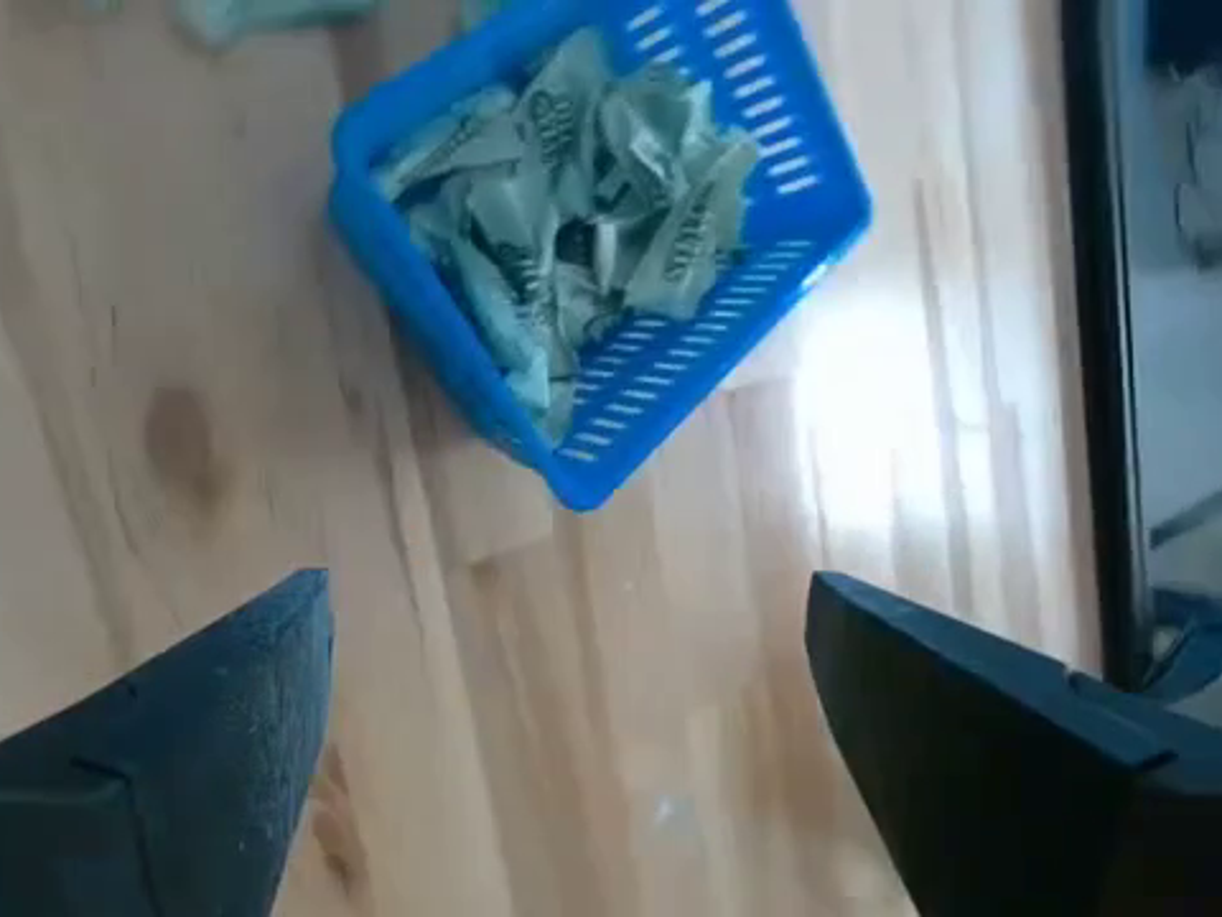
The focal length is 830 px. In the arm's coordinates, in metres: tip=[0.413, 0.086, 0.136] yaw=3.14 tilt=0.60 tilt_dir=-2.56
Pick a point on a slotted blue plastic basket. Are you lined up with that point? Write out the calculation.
Slotted blue plastic basket: at (731, 39)
Spot straight below the gripper: (288, 509)
Gap right in the picture ≈ 0.123 m
Gap up in the picture ≈ 0.142 m
Picture right, in the arm's axes = (cos(yaw), sin(yaw)) = (cos(3.14), sin(3.14)) = (-1.000, 0.002)
Picture up, in the arm's axes = (-sin(yaw), cos(yaw)) = (-0.002, -1.000)
Move = gap right × picture right + gap up × picture up = 0.123 × (-1.000, 0.002) + 0.142 × (-0.002, -1.000) = (-0.123, -0.142) m
Target = tip + move = (0.413, 0.086) + (-0.123, -0.142) = (0.290, -0.056) m
Length of the move = √((-0.123)² + (-0.142)²) = 0.188 m
Lined up (within 0.02 m)? 0.188 ≥ 0.02, so no
